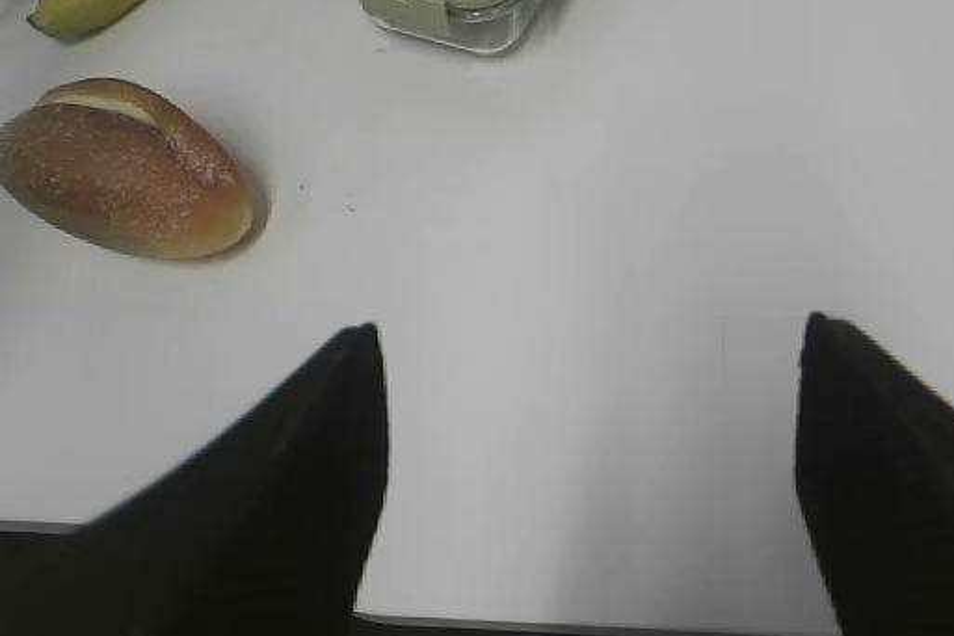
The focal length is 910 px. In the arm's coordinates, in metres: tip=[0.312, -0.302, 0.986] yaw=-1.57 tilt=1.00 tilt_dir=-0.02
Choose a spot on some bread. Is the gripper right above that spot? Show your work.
Bread: pixel (105, 159)
Where the gripper would land: (556, 634)
Offset right in the picture ≈ -0.179 m
Offset up in the picture ≈ 0.167 m
Picture right, in the arm's axes = (cos(yaw), sin(yaw)) = (cos(-1.57), sin(-1.57)) = (0.001, -1.000)
Picture up, in the arm's axes = (-sin(yaw), cos(yaw)) = (1.000, 0.001)
Move = offset right × picture right + offset up × picture up = -0.179 × (0.001, -1.000) + 0.167 × (1.000, 0.001) = (0.167, 0.179) m
Target = tip + move = (0.312, -0.302) + (0.167, 0.179) = (0.479, -0.123) m
Length of the move = √(0.167² + 0.179²) = 0.245 m
Lined up (within 0.02 m)? 0.245 ≥ 0.02, so no
